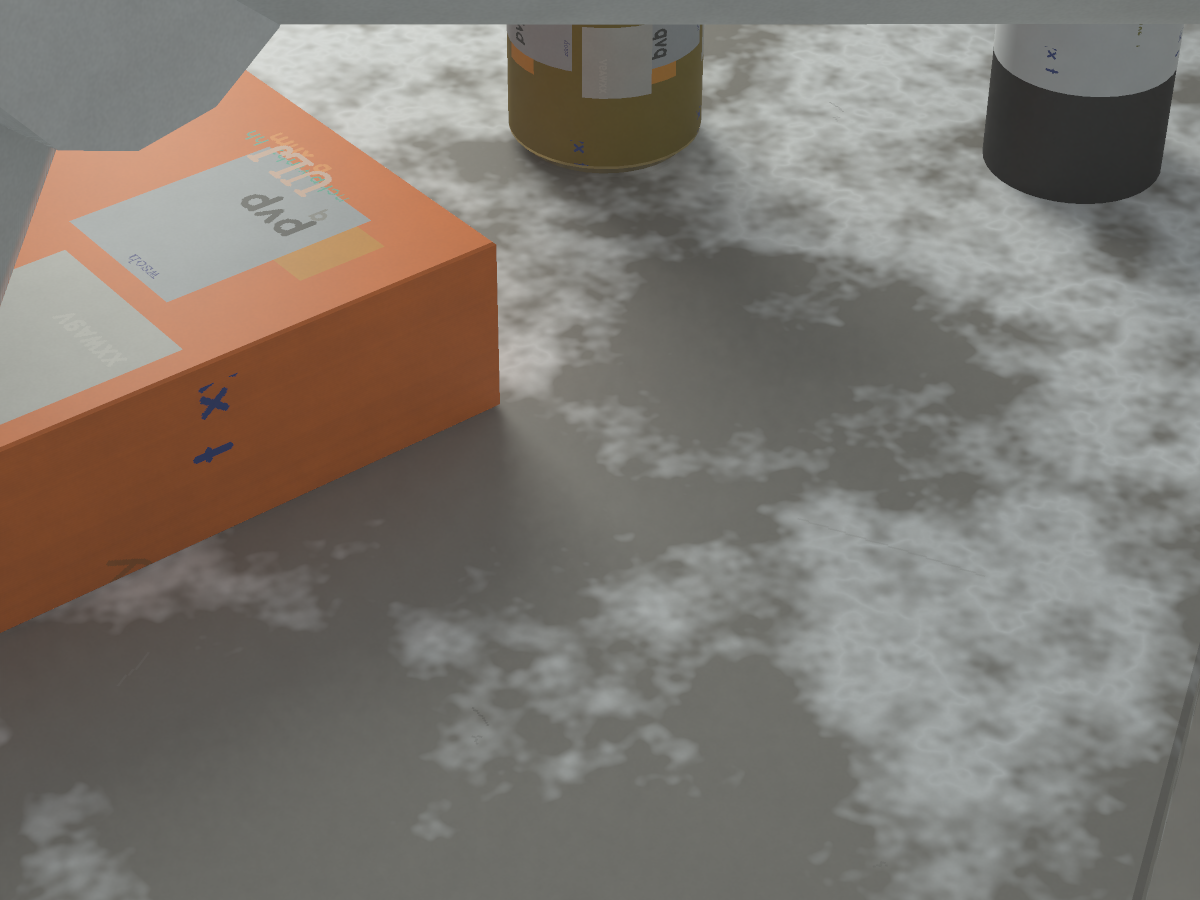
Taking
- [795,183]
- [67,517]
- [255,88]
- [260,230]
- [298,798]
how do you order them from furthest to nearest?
[795,183] > [255,88] > [260,230] > [67,517] > [298,798]

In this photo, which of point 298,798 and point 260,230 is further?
point 260,230

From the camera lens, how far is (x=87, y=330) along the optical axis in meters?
0.678

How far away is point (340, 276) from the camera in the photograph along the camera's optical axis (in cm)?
70.0

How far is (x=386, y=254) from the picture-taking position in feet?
2.326

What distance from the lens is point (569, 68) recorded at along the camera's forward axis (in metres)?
0.829

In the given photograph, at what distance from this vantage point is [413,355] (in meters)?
0.715

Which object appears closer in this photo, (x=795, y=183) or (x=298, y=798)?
(x=298, y=798)

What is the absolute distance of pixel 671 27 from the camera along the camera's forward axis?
826 millimetres

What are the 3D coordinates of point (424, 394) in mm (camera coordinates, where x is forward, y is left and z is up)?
(726, 50, 16)

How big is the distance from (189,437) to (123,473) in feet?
0.067

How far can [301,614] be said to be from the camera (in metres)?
0.674

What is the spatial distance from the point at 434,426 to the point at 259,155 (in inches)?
3.83

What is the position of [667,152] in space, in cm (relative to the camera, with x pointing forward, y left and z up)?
(85.4, -2.3, 10.0)

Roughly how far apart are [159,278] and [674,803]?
208 millimetres

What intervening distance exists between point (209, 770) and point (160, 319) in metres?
0.129

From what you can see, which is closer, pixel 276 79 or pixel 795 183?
pixel 795 183

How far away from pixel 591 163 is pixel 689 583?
21.1 centimetres

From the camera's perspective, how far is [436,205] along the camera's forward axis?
0.730 meters

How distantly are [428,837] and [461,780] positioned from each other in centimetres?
2.1

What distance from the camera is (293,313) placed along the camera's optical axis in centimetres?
68.5

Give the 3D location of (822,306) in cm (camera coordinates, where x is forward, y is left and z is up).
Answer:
(79.2, -6.9, 4.4)

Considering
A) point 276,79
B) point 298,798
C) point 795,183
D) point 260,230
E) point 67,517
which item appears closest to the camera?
point 298,798
